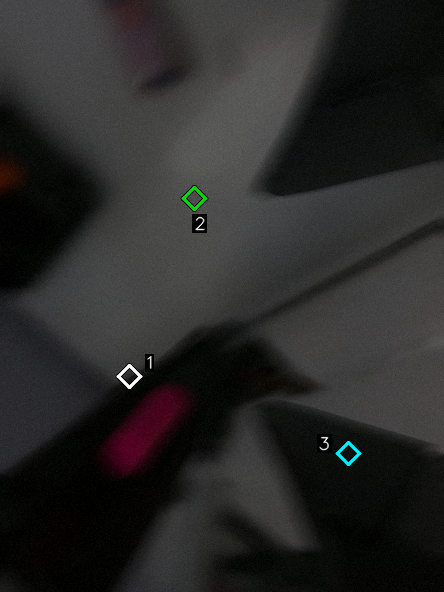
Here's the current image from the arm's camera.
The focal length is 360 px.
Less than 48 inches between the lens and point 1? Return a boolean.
true
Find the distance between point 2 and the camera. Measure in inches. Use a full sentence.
Measured from the camera, point 2 is 16.8 inches away.
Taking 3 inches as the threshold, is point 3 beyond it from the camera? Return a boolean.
true
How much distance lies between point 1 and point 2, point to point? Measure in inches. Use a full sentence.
Measured point to point, point 1 and point 2 are 15.6 inches apart.
